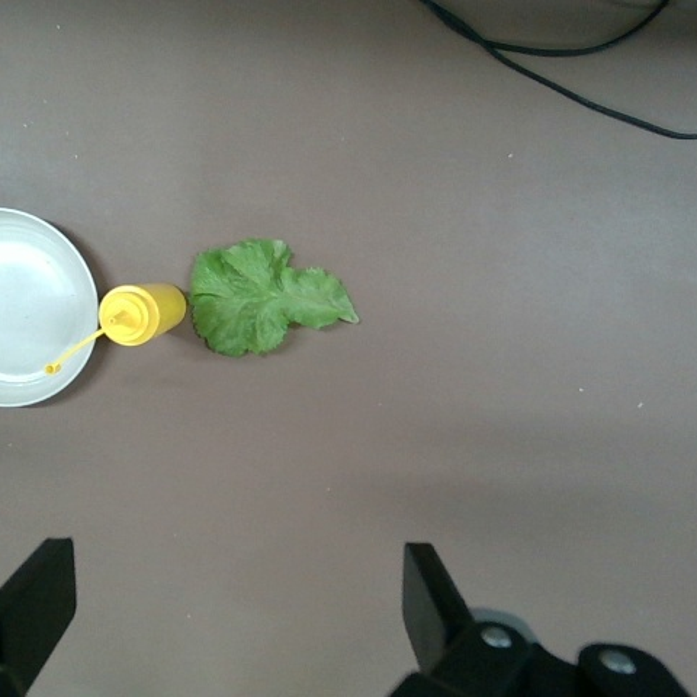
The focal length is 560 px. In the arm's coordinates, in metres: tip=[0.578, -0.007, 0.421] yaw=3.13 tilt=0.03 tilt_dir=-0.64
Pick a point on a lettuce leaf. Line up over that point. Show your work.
Lettuce leaf: at (250, 296)
Going straight down, the gripper lands at: (276, 368)
Gap right in the picture ≈ -0.025 m
Gap up in the picture ≈ 0.074 m
Picture right, in the arm's axes = (cos(yaw), sin(yaw)) = (cos(3.13), sin(3.13)) = (-1.000, 0.012)
Picture up, in the arm's axes = (-sin(yaw), cos(yaw)) = (-0.012, -1.000)
Move = gap right × picture right + gap up × picture up = -0.025 × (-1.000, 0.012) + 0.074 × (-0.012, -1.000) = (0.024, -0.074) m
Target = tip + move = (0.578, -0.007) + (0.024, -0.074) = (0.602, -0.081) m
Length of the move = √(0.024² + (-0.074)²) = 0.078 m
Lined up to begin with (within 0.02 m)? 0.078 ≥ 0.02, so no
